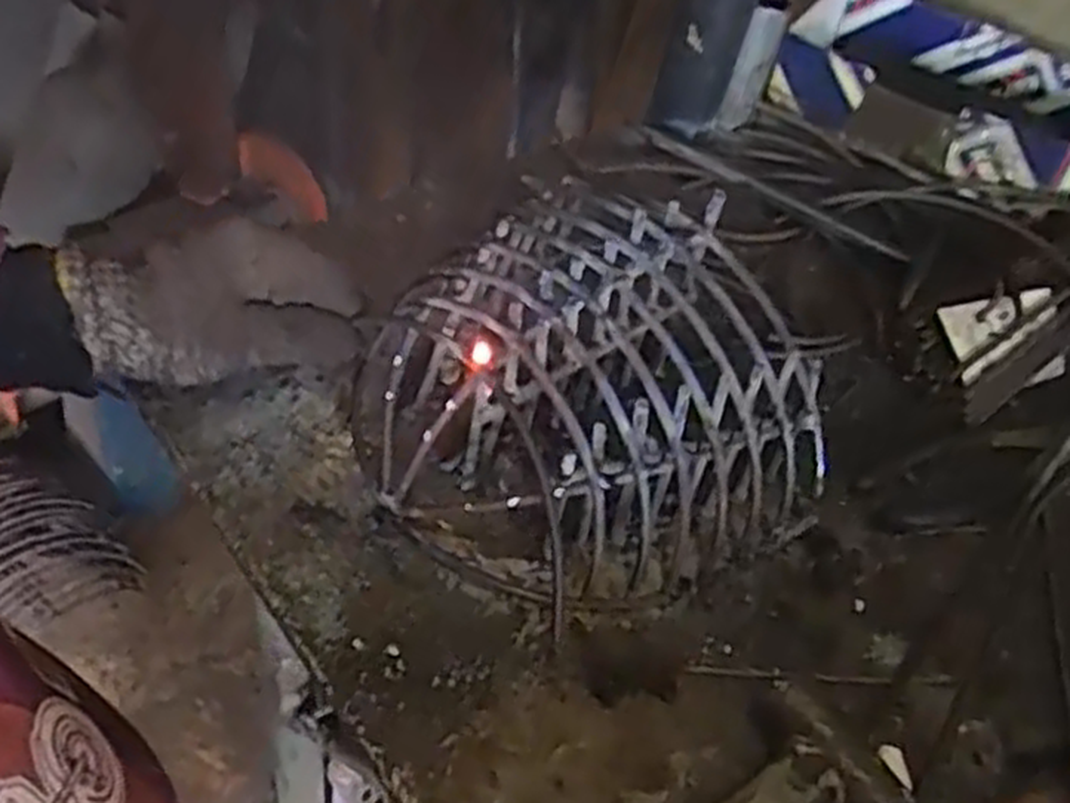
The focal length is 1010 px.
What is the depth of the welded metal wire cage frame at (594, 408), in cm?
49.8
